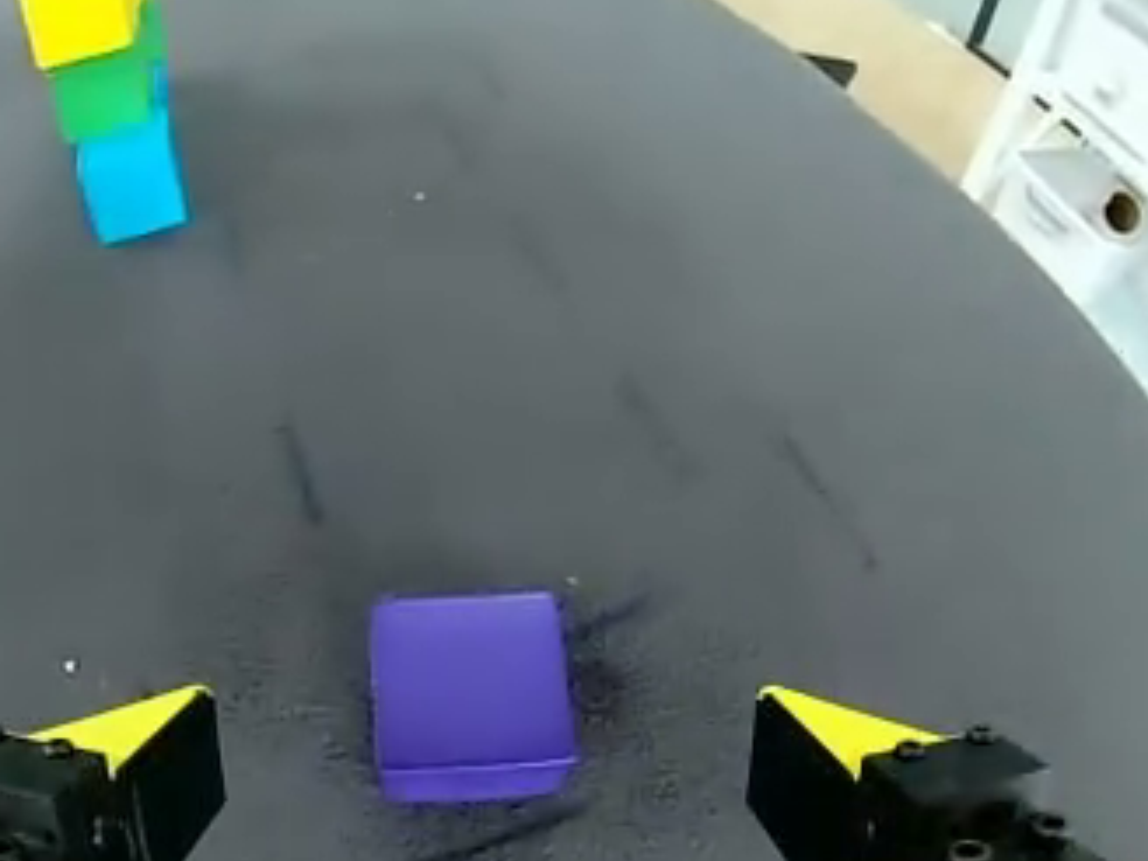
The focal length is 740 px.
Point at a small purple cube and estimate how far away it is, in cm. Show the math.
Location: (470, 666)
Endpoints: (372, 704), (568, 693)
Span in the image = sqrt((568 - 372)**2 + (704 - 693)**2) = 196 px
Physical span ~ 2.9 cm
Distance from the camera = focal length * physical span / span in the image = 740 * 2.9 / 196 = 10.9 cm
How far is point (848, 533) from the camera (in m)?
0.16
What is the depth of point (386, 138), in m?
0.24
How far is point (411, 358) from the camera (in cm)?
18.4
